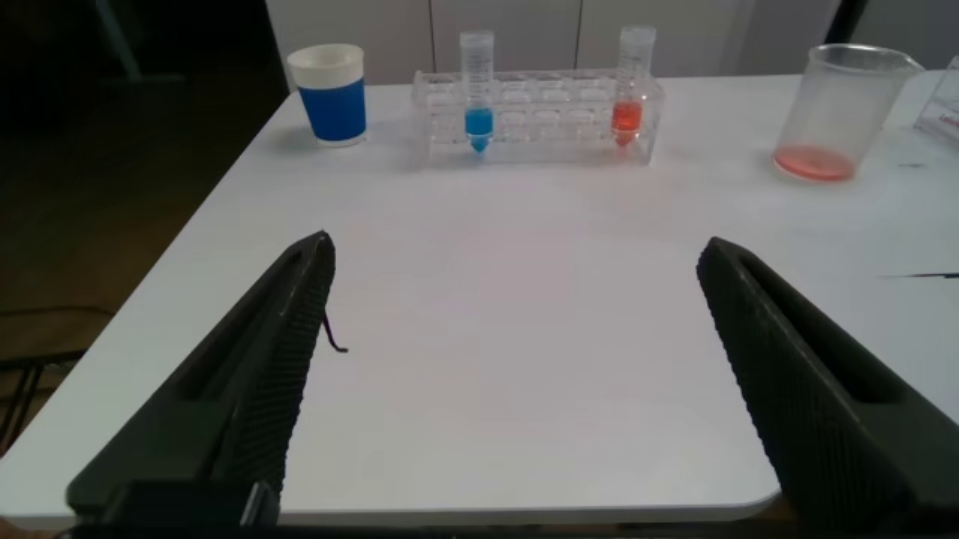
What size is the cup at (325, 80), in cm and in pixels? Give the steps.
Real size ≈ 10.7 cm
Edges: (324, 45), (327, 146)
Apparent size = sqrt((327 - 324)^2 + (146 - 45)^2) = 101 px
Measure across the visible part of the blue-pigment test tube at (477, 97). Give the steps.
Real size ≈ 11.0 cm
Edges: (477, 32), (477, 151)
Apparent size = 151 - 32 = 119 px
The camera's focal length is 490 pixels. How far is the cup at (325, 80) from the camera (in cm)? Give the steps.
Distance = focal length * real size / apparent size = 490 * 10.7 / 101 = 51.9 cm
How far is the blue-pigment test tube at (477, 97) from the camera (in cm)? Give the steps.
Distance = focal length * real size / apparent size = 490 * 11.0 / 119 = 45.3 cm
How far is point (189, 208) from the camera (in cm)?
184.0
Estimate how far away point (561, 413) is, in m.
0.28
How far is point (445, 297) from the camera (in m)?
0.35
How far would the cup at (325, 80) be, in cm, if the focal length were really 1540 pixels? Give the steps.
Distance = focal length * real size / apparent size = 1540 * 10.7 / 101 = 163.1 cm
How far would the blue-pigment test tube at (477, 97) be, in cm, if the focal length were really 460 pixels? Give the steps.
Distance = focal length * real size / apparent size = 460 * 11.0 / 119 = 42.5 cm
